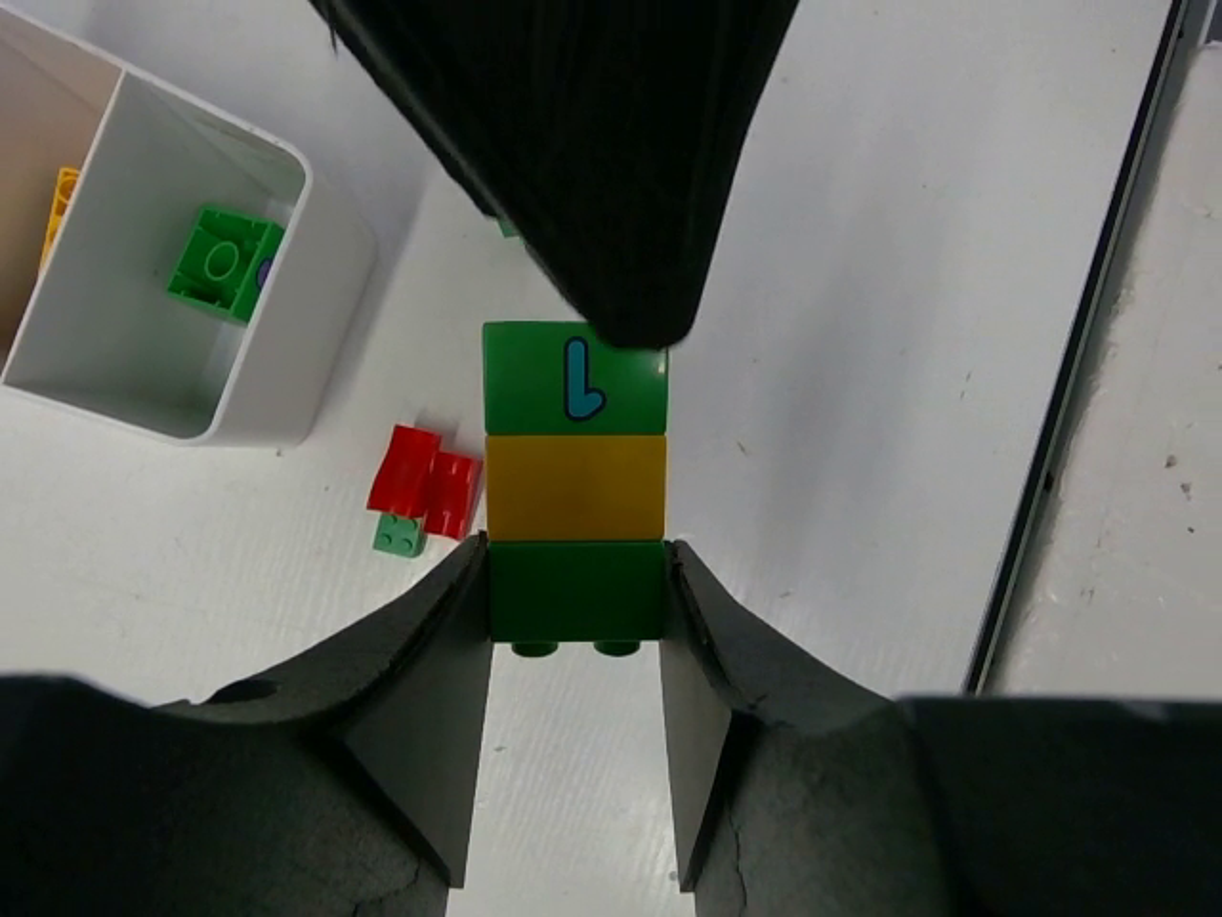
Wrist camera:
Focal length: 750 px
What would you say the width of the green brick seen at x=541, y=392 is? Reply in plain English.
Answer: roughly 1.9 centimetres
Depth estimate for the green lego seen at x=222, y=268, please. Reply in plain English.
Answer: Depth: 23.9 centimetres.
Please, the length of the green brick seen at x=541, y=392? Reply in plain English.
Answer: Around 3.1 centimetres long.
